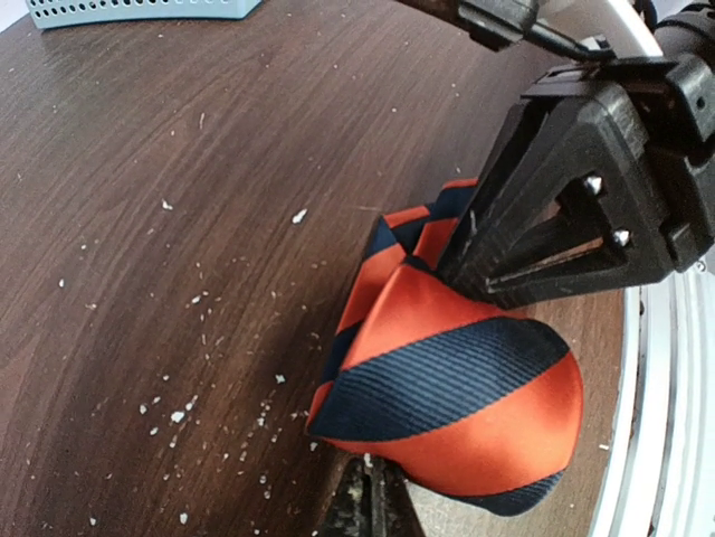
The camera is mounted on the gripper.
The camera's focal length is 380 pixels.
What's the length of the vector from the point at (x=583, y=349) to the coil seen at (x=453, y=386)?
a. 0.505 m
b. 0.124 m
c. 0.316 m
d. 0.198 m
b.

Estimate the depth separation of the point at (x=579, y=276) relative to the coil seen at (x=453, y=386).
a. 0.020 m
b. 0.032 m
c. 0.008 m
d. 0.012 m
b.

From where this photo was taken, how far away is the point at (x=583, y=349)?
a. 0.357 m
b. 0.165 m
b.

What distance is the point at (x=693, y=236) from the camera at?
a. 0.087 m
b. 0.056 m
a.

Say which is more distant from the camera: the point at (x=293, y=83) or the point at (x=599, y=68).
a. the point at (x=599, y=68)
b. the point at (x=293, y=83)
b.

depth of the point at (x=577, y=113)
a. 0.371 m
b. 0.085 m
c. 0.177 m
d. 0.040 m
b.

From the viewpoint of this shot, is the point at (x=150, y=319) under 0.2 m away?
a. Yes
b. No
a.

